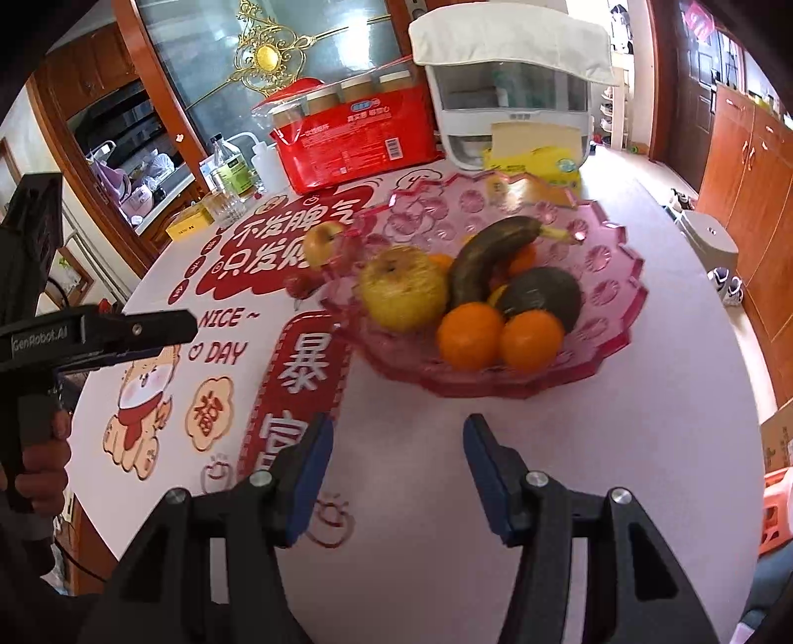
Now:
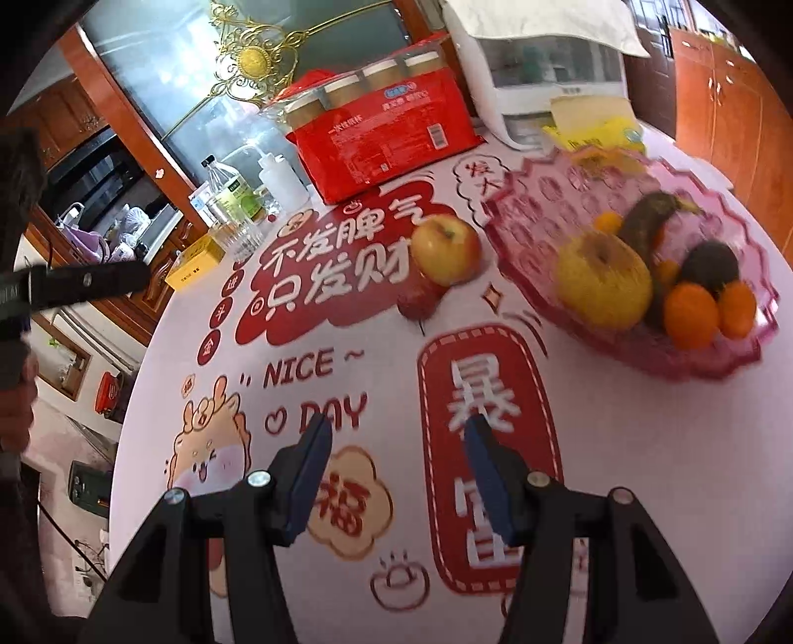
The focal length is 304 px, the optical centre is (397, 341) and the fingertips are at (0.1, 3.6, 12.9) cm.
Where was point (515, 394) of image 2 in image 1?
[328, 365]
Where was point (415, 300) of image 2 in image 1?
[290, 284]
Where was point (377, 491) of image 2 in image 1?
[227, 409]
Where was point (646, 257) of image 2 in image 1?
[469, 275]
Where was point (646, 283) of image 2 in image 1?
[421, 296]
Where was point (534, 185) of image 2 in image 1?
[417, 203]
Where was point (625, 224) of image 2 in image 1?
[467, 244]
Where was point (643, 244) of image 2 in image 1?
[472, 263]
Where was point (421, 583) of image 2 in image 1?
[227, 478]
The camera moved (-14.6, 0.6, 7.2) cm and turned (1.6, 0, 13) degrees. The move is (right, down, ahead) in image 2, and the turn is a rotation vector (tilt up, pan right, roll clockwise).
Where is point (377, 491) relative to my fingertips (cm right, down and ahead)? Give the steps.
Match in image 1: (227, 409)
Lens distortion: too large to triangulate
Depth by eye ≈ 20.9 cm
Right of the camera ≈ -1.5 cm
Down from the camera ≈ 11.3 cm
From the fingertips = (right, down, depth) − fingertips = (-1.5, 11.3, 20.9) − (0.1, 3.6, 12.9) = (-1.6, 7.7, 8.0) cm
Between the fingers? no
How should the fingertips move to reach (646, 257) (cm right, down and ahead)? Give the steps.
Match in image 1: (469, 275)
Lens distortion: too large to triangulate
Depth by eye ≈ 16.5 cm
Right of the camera ≈ 18.8 cm
Down from the camera ≈ -6.4 cm
From the fingertips = (right, down, depth) − fingertips = (18.8, -6.4, 16.5) − (0.1, 3.6, 12.9) = (18.7, -10.0, 3.6) cm
Between the fingers? no
